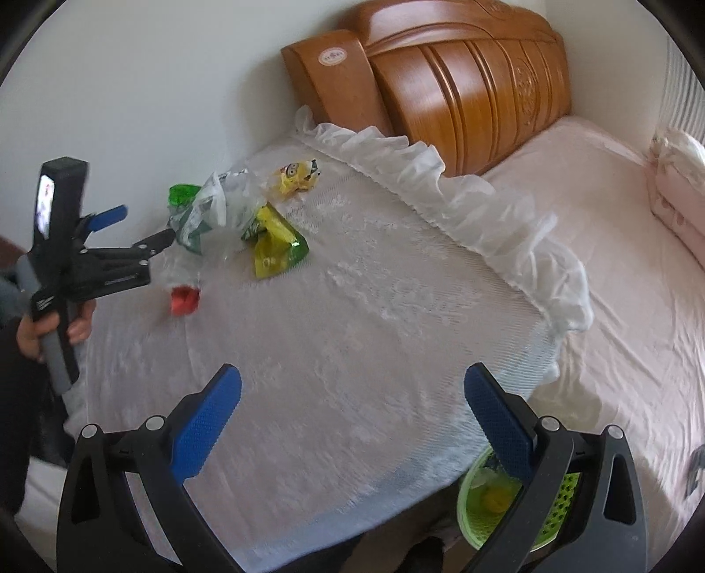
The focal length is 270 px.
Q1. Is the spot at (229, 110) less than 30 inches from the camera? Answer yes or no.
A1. yes

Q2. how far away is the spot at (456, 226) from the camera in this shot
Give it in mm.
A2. 254 millimetres

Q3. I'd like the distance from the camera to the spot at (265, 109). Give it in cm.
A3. 45.4 centimetres

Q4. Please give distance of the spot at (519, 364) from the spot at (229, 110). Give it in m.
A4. 0.611 metres

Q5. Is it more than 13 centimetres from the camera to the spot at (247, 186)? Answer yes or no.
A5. yes

